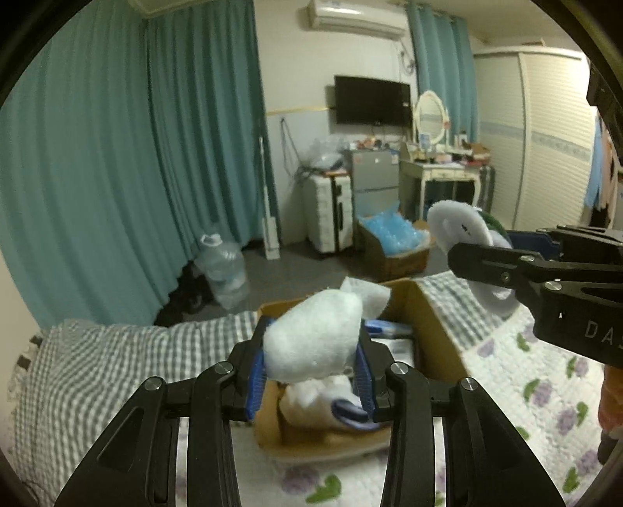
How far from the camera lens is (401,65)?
150.0 cm

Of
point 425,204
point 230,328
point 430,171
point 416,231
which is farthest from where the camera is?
point 425,204

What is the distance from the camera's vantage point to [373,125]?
1723 millimetres

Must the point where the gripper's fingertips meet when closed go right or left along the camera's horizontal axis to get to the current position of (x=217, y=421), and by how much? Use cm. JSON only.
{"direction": "left", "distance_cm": 2.6}

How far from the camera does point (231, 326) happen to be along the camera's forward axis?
371 mm

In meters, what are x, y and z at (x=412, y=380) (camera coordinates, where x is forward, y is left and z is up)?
(0.068, -0.034, -0.039)

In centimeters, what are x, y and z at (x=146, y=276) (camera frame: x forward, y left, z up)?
(119.7, 98.6, -8.3)

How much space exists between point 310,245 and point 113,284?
157.4 cm

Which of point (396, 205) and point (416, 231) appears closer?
point (416, 231)

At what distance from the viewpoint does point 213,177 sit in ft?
5.528

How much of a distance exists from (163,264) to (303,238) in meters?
1.199

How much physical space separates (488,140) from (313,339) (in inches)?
110.33

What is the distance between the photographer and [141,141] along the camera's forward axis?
3.779ft

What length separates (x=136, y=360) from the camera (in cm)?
31.0

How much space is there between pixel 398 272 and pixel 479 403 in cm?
160.1

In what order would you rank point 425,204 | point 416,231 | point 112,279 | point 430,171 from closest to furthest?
point 112,279 → point 416,231 → point 430,171 → point 425,204

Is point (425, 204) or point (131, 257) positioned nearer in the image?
point (131, 257)

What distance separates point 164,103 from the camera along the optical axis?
4.110 feet

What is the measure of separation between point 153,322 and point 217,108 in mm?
1548

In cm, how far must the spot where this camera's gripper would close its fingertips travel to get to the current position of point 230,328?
28.1

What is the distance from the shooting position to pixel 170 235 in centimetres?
159.7

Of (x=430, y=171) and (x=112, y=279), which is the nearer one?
(x=112, y=279)

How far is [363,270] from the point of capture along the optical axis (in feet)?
5.634

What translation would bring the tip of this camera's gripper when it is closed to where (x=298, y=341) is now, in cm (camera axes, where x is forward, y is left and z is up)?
(-3.4, 0.5, 0.2)

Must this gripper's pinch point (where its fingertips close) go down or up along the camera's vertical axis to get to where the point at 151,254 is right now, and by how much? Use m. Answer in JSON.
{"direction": "up", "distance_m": 0.087}

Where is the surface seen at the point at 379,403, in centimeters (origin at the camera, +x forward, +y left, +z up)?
(6.5, -2.2, -4.5)

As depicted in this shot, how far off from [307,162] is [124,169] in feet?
4.368
